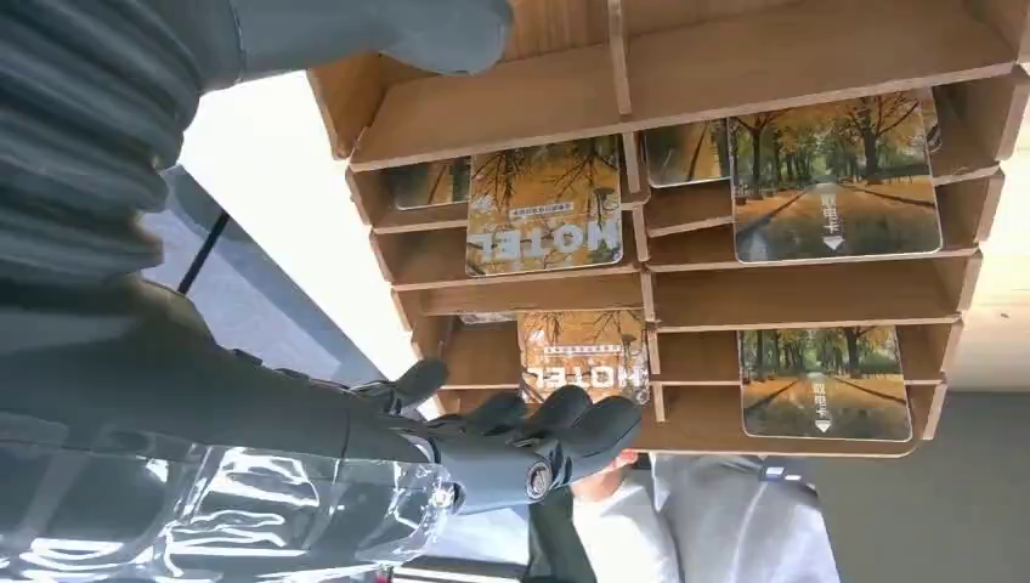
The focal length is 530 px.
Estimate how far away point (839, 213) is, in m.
0.155
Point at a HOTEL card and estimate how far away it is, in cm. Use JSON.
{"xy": [586, 355], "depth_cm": 21.6}
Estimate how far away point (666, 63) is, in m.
0.172
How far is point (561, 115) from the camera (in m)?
0.171
